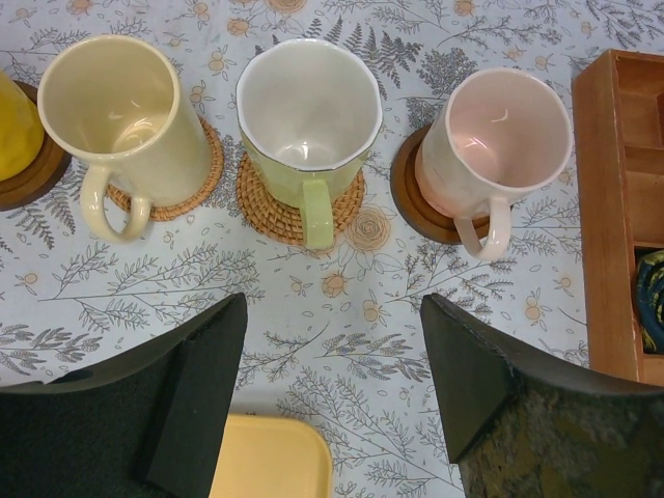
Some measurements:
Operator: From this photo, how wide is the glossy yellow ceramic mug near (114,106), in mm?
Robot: 73 mm
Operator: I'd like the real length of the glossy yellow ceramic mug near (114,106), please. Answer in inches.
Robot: 4.5 in
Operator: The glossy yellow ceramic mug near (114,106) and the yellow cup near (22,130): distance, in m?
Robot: 0.070 m
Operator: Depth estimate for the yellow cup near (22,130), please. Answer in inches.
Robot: 11.5 in
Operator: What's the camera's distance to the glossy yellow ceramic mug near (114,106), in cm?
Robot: 29.1 cm
